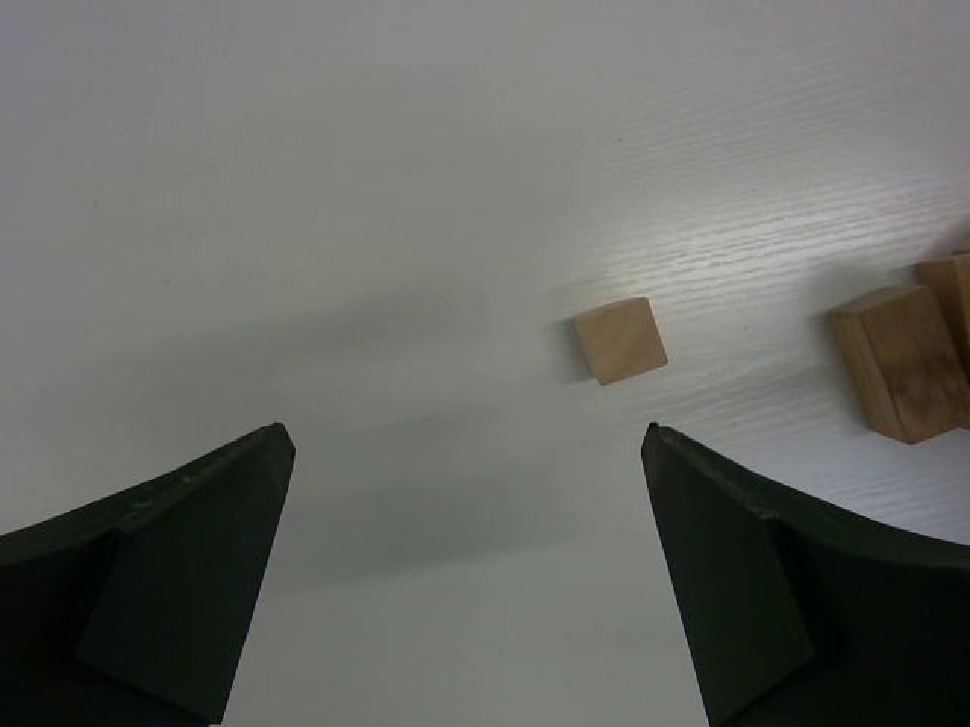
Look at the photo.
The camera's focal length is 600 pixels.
A vertical partition drawn in the image halfway between the larger tan block @ (894, 340) and the small tan cube @ (617, 333) splits the picture in two. Which part holds the small tan cube @ (617, 333): left or right?
(A) left
(B) right
(A)
Does a rightward nudge carry the larger tan block @ (894, 340) toward the centre or away from the centre of the image?
(A) away from the centre
(B) toward the centre
(A)
